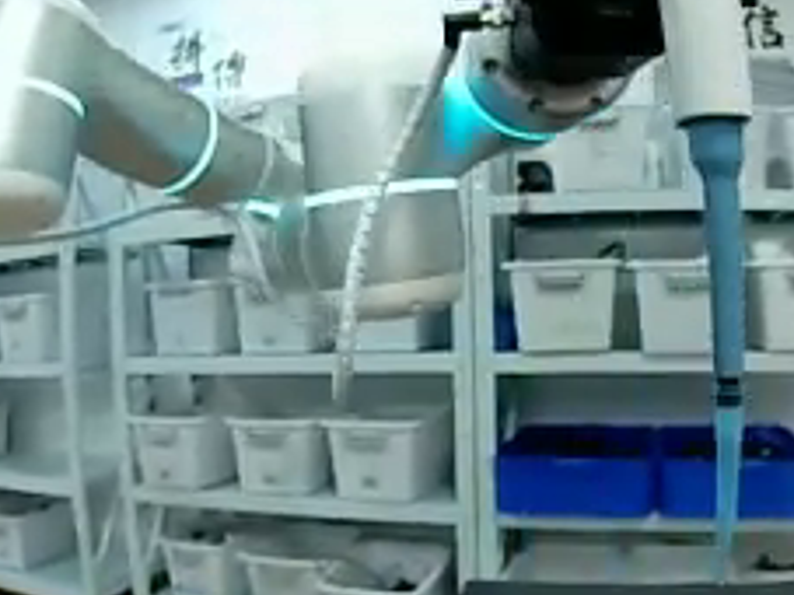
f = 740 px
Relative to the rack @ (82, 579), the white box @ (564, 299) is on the right in the image.
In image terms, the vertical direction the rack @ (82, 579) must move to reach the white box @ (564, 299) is up.
